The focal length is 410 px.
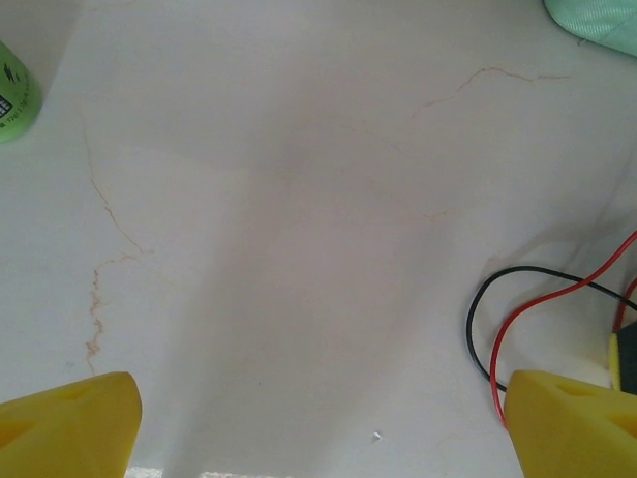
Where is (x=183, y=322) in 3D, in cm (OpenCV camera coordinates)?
(-7.4, 4.5, 22.0)

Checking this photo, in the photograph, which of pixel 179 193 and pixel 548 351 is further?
pixel 548 351

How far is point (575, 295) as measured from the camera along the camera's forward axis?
0.273 m

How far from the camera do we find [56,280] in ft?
0.688

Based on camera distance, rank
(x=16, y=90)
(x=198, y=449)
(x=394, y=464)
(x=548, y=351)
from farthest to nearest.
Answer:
(x=548, y=351), (x=394, y=464), (x=198, y=449), (x=16, y=90)

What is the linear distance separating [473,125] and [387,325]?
0.471 ft

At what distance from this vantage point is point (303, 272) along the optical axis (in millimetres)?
237

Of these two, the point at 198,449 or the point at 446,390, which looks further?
the point at 446,390

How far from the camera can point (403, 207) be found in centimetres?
25.4

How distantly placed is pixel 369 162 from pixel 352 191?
0.022m

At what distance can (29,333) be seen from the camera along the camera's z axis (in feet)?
0.671

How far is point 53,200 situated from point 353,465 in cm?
22.1

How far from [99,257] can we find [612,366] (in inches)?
12.03

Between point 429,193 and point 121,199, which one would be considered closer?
point 121,199

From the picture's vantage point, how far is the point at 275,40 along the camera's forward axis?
0.248m

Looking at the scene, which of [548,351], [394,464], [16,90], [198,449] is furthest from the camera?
[548,351]

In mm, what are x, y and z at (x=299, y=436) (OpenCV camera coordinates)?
(-11, 111, 227)

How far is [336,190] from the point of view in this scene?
0.808 feet

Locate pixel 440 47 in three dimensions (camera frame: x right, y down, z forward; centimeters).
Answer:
(8.1, -12.8, 27.1)

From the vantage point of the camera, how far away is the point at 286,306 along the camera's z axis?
0.233 meters

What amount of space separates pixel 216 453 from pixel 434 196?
19.7cm

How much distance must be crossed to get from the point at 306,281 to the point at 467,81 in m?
0.173

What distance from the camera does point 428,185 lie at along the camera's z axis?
25.9 centimetres
